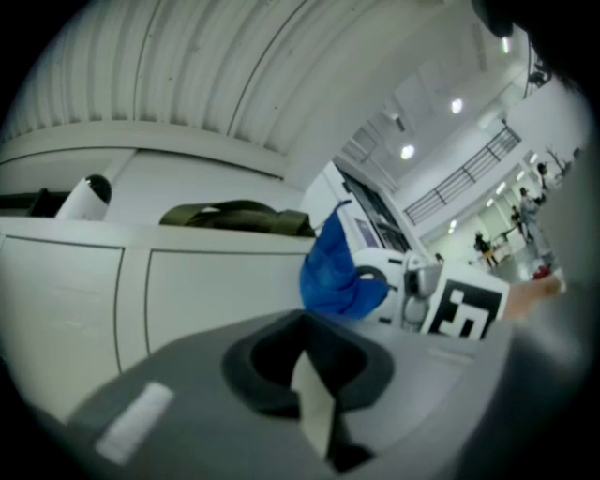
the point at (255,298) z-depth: 144 millimeters
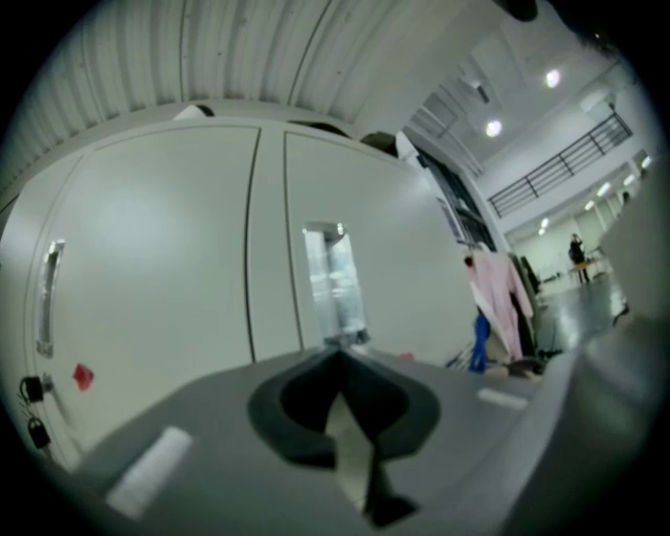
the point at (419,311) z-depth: 153 millimeters
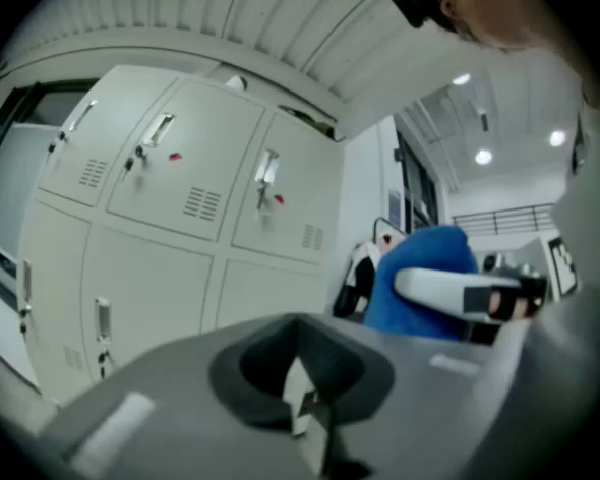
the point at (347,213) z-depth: 1186 millimeters
